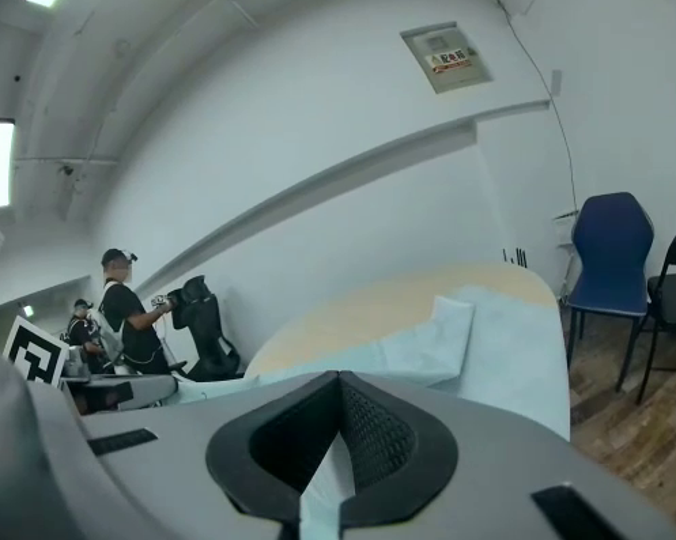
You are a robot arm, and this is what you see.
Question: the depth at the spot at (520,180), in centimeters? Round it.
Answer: 97 cm.

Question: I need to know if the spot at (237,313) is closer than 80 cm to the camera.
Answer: No.

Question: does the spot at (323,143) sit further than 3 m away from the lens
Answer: No.

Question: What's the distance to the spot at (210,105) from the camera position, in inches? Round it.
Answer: 48 in.

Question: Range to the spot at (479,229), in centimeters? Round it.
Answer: 119 cm.

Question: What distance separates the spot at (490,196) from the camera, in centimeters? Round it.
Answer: 112 cm.

